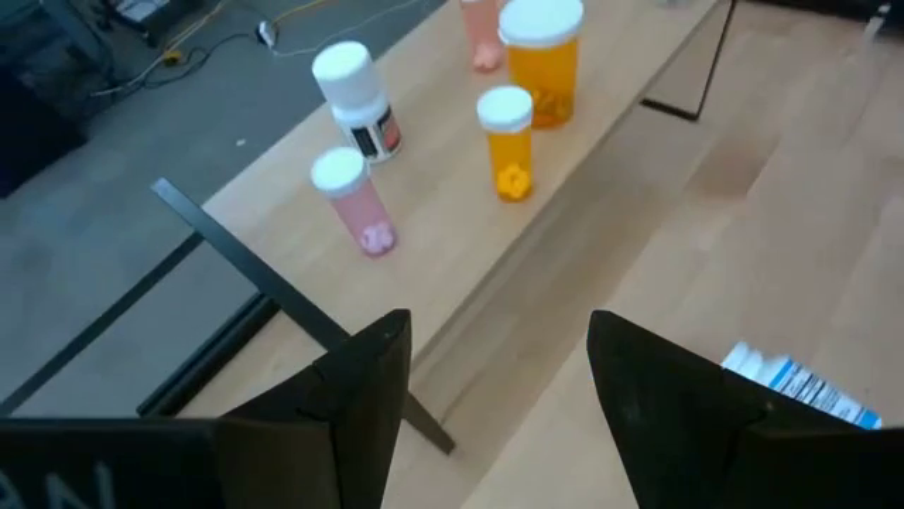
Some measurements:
Facing the camera, which way do I nudge the white bottle seen at (780, 373) so it gets nearer the round white cap seen at (341, 171), my right or left?
=> Right
Holding the white bottle seen at (780, 373) still, which way must the gripper be shifted, right or left as the camera sees it, to end up at the white bottle seen at (780, 373)?
=> Right
Turn the image a quarter turn counterclockwise. Which of the white bottle seen at (780, 373) or the round white cap seen at (341, 171) would then be further left?
=> The round white cap
